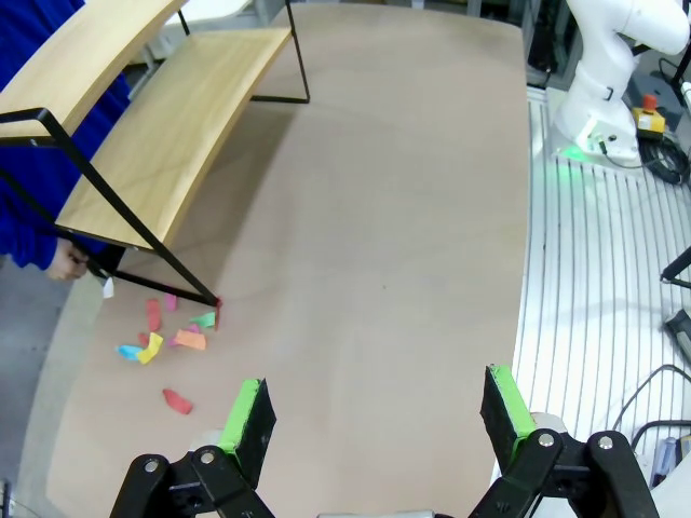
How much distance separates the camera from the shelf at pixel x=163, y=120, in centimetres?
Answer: The depth of the shelf at pixel x=163, y=120 is 46.0 cm.
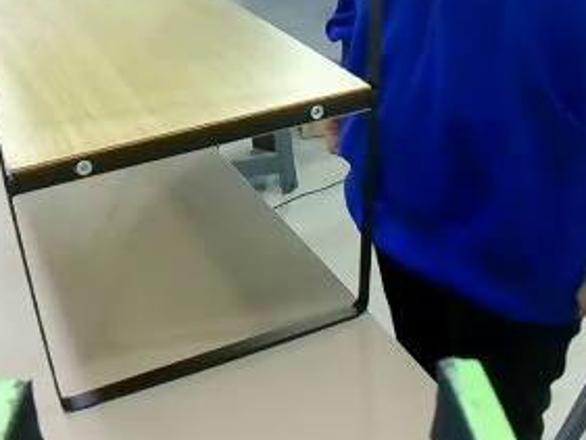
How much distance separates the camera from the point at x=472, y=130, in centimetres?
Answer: The depth of the point at x=472, y=130 is 56.2 cm.
